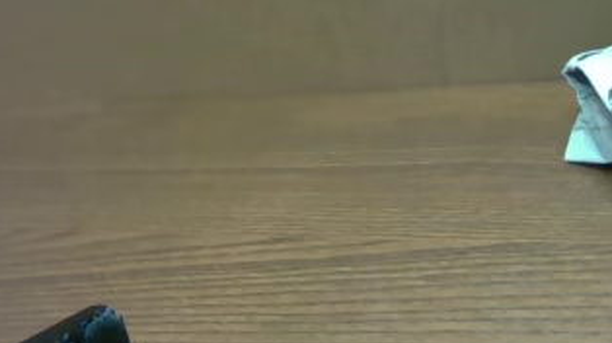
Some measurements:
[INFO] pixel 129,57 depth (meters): 0.75
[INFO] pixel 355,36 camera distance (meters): 0.63
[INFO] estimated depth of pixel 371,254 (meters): 0.42
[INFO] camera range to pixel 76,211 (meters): 0.57
